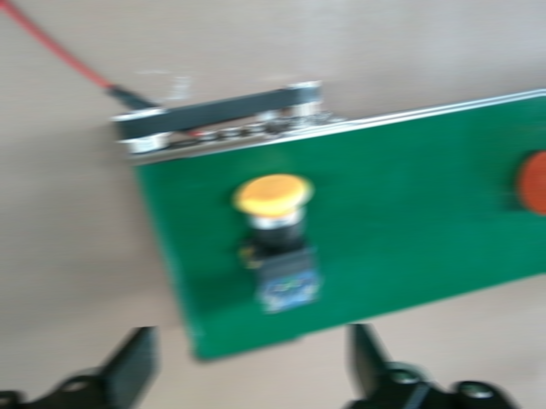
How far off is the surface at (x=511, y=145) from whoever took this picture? ~22.0 cm
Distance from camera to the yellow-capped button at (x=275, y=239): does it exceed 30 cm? No
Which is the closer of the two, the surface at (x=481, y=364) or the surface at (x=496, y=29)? The surface at (x=496, y=29)
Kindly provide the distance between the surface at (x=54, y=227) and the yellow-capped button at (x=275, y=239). ~17.9 cm
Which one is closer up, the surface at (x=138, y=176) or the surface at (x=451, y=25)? The surface at (x=138, y=176)
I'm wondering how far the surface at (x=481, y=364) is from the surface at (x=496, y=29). ~38.9 cm
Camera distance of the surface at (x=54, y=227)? ~25.2 cm
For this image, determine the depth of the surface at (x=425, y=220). ~22.9 cm
